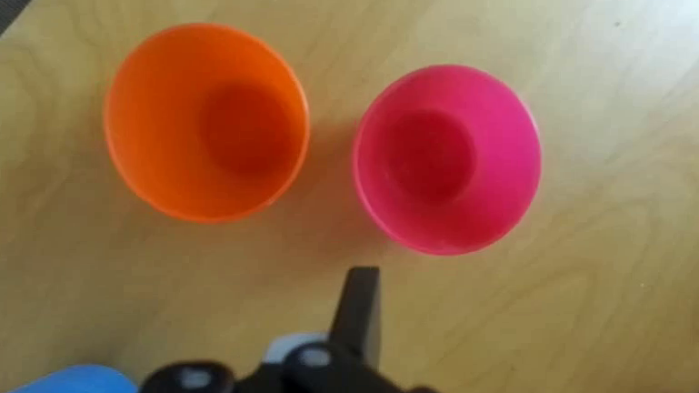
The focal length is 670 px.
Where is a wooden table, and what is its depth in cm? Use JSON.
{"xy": [666, 192], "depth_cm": 36.6}
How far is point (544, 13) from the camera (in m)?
0.347
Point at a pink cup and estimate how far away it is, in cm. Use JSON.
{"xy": [447, 159], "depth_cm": 34.3}
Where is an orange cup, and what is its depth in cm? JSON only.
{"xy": [207, 125], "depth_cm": 33.4}
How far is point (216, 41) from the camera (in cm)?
27.3
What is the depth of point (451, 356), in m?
0.367
